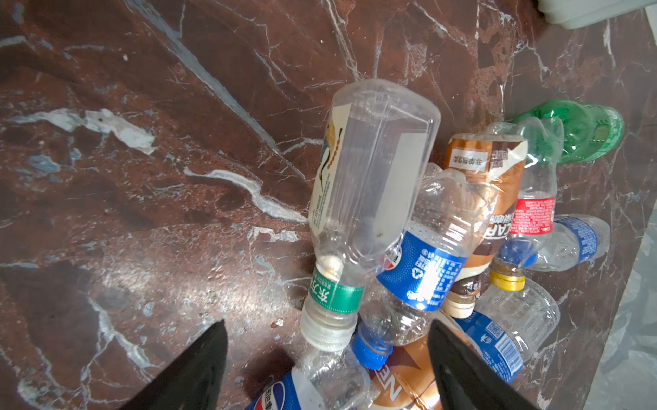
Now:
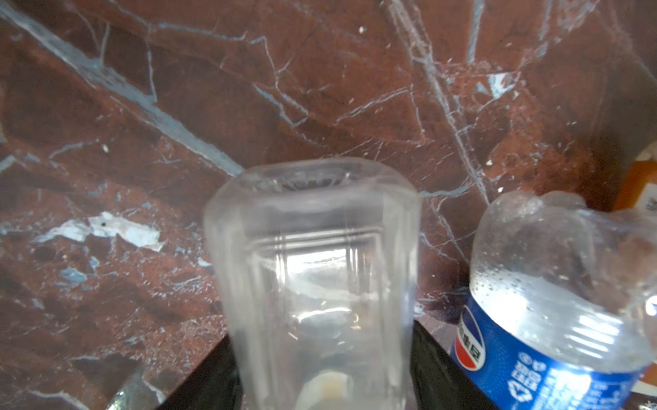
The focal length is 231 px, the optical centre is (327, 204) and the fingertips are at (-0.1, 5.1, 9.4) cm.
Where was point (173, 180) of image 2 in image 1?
[179, 97]
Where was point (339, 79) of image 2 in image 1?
[307, 64]
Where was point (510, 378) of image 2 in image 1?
[413, 266]
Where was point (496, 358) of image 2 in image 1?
[407, 257]
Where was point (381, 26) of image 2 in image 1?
[331, 43]
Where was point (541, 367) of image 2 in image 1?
[431, 255]
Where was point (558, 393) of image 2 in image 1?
[436, 270]
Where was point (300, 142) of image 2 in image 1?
[279, 95]
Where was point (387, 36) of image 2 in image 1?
[335, 50]
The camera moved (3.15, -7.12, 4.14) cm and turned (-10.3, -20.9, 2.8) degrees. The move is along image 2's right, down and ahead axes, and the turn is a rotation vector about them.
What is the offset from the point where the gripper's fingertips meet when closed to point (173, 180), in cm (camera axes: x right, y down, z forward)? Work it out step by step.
In image 1: (179, 97)
Lens distortion: small
Corrected for the turn = (179, 97) rotated by (10.3, 20.9, -2.8) degrees = (266, 68)
Shift in y = 68 - 180 = -112 px
Pixels from centre = 68 - 204 = -136 px
Depth = (focal length · move down - pixels from centre · move ahead) / shift = (231 · (-7.12) - (-136) · 4.14) / (-112) = (-1644.72 - (-563.04)) / (-112) = -1081.68 / (-112) = 9.7 cm
Right of the camera = (x - centre x) · depth / focal length = (173 - 327) · 9.7 / 231 = -6.5 cm
Down from the camera = (y - centre y) · depth / focal length = (180 - 204) · 9.7 / 231 = -1.0 cm
Offset = (right, down, depth) - fingertips = (-6.5, -1.0, 9.7) - (-0.1, 5.1, 9.4) = (-6.4, -6.1, 0.3) cm
Would the fingertips close on that exact spot? no
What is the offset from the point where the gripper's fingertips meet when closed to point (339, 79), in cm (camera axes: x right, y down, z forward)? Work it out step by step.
In image 1: (307, 64)
Lens distortion: small, but non-square pixels can throw off triangulation
Depth by eye ≈ 9.8 cm
Right of the camera ≈ 0.5 cm
Down from the camera ≈ -4.9 cm
Offset = (right, down, depth) - fingertips = (0.5, -4.9, 9.8) - (-0.1, 5.1, 9.4) = (0.6, -10.0, 0.4) cm
Would the fingertips close on that exact spot? no
